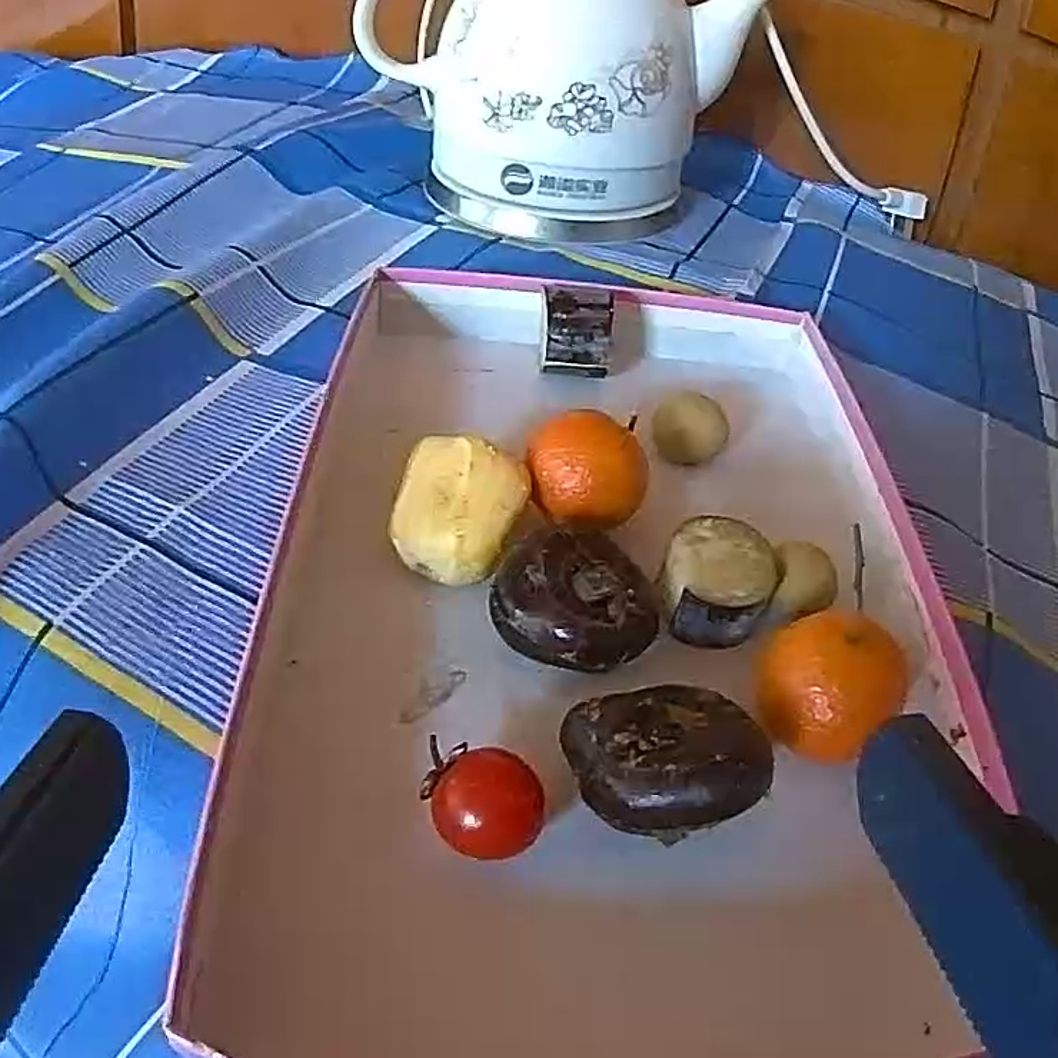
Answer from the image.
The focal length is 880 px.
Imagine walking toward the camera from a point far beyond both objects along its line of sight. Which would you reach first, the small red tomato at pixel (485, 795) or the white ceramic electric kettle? The white ceramic electric kettle.
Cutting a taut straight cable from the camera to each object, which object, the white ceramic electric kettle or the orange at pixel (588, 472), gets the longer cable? The white ceramic electric kettle.
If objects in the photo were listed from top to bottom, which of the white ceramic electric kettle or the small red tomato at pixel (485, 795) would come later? The small red tomato.
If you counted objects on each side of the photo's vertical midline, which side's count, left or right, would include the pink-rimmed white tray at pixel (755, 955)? Right.
